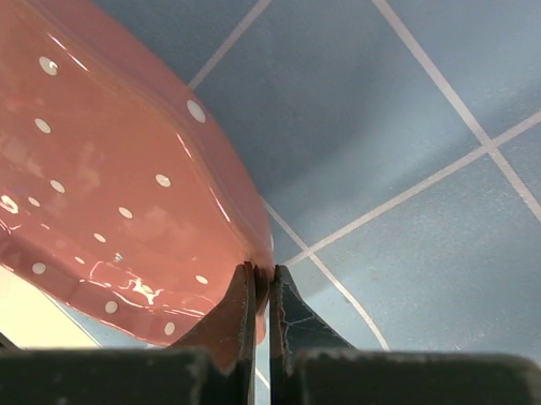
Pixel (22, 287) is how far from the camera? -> 11.4 inches, roughly.
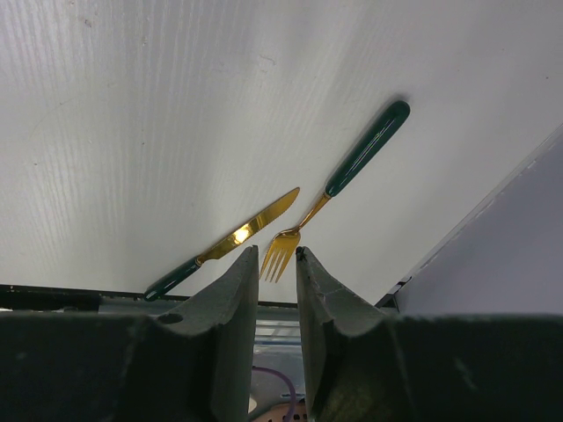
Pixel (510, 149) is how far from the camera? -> 9.9 inches, roughly.
